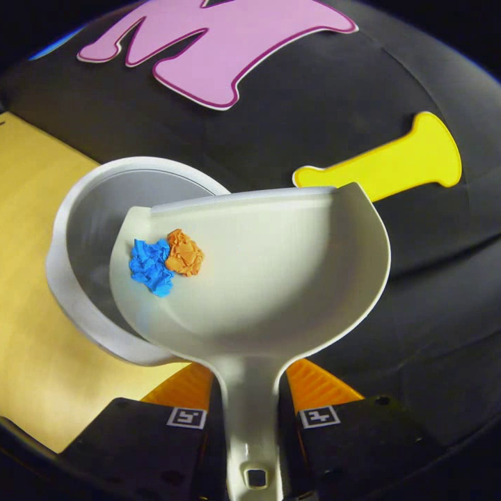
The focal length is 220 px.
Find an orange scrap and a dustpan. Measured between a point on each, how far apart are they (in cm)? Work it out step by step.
Orange scrap: pixel (184, 253), depth ≈ 17.6 cm
Dustpan: pixel (275, 278), depth ≈ 16.9 cm
Difference across the image ≈ 7.6 cm
Depth difference = 17.6 - 16.9 = 0.7 cm
Distance = √(difference across the image² + depth difference²) = √(7.6² + 0.7²) = 7.6 cm
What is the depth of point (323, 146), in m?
0.29
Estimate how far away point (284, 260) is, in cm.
17.3
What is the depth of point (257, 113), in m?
0.26
